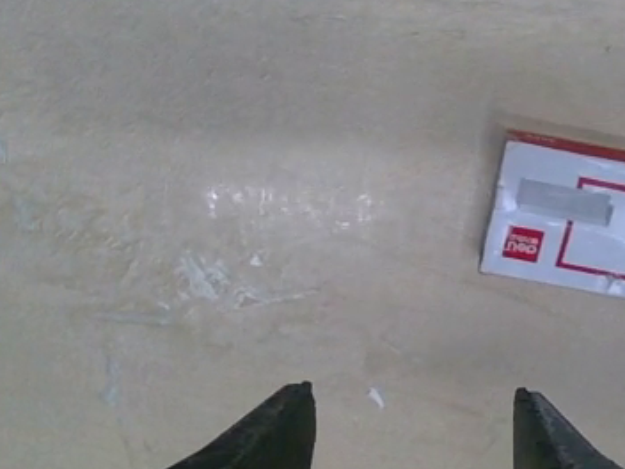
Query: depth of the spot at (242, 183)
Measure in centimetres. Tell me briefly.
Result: It's about 22.8 cm away.
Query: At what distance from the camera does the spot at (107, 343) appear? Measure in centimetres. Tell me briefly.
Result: The spot at (107, 343) sits about 26.0 cm away.
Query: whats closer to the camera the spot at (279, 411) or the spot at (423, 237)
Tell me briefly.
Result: The spot at (279, 411) is closer.
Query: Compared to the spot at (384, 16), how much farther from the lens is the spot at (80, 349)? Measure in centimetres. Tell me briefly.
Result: Looks like 6.1 cm.
